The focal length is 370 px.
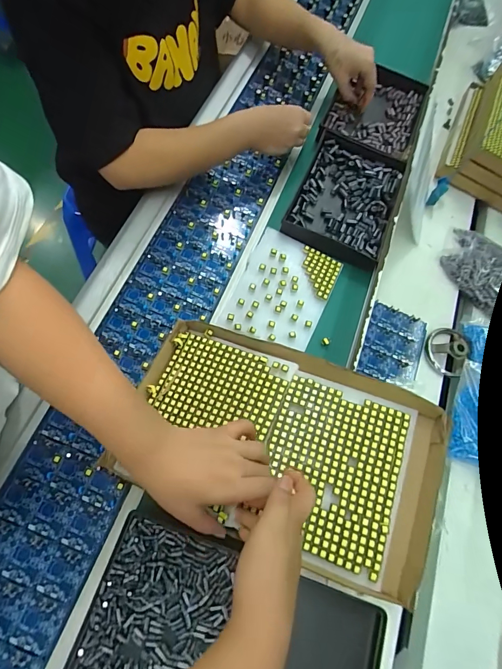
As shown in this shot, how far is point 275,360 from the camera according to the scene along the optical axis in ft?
1.565

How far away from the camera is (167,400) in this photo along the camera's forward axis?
0.472 meters

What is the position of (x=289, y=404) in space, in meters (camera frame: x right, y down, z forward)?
(0.048, 0.088, 0.462)

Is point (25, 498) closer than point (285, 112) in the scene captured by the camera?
Yes

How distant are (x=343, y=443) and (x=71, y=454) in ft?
1.100

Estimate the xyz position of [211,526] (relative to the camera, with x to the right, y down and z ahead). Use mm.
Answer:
(-40, 192, 369)

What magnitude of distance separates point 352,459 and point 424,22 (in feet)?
3.168

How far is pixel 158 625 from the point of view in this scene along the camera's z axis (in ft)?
1.260

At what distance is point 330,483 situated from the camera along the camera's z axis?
42.0 centimetres

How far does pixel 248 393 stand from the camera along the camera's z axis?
0.459 metres

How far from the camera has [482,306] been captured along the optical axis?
2.364ft

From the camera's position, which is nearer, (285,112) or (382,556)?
(382,556)

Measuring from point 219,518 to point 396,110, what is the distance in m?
0.769

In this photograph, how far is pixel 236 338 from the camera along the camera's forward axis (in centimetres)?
49.5

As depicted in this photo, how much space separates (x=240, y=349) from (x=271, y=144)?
0.342 metres

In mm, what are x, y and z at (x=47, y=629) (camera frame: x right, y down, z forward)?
(-219, 318, 397)

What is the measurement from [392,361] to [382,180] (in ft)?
1.036

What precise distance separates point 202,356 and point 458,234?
0.609 m

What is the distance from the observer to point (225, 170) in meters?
0.643

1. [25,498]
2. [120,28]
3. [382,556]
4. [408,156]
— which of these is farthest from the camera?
[408,156]

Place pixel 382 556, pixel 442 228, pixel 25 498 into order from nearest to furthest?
pixel 382 556 → pixel 25 498 → pixel 442 228

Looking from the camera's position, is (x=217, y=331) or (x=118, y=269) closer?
(x=217, y=331)

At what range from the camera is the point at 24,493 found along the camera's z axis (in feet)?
1.446
